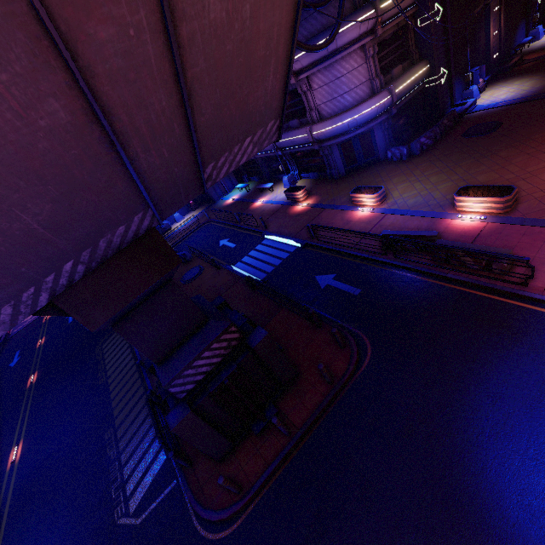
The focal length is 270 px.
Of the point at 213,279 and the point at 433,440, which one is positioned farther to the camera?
the point at 213,279

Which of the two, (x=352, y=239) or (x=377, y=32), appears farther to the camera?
(x=377, y=32)

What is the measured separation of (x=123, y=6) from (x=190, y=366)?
7.93 meters

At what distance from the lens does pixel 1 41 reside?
2.78m

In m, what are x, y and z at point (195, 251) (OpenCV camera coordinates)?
(-7.06, -1.91, 24.95)

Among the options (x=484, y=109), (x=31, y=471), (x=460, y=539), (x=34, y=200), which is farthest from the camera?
(x=484, y=109)

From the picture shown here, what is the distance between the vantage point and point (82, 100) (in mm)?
3676

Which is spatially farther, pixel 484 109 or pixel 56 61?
pixel 484 109

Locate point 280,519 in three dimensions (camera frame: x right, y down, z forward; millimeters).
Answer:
(226, 6901, 7602)

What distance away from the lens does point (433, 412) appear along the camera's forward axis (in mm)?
7871

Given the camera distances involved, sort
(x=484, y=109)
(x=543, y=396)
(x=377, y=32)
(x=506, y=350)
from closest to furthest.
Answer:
(x=543, y=396), (x=506, y=350), (x=377, y=32), (x=484, y=109)

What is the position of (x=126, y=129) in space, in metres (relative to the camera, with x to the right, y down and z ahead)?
(-2.37, -2.33, 4.43)

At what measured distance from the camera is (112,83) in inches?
150

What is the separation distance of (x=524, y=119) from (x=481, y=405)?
18.9 m

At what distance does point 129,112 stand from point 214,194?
30.9 m

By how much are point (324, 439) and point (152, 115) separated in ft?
31.6

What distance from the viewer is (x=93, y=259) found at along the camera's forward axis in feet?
19.7

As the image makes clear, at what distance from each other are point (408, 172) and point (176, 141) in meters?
17.6

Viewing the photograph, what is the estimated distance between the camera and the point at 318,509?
740 centimetres

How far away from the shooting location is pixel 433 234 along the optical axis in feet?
38.3

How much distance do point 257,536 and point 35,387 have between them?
20580 millimetres

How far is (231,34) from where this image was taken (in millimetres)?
4598

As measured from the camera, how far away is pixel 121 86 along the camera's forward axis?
154 inches
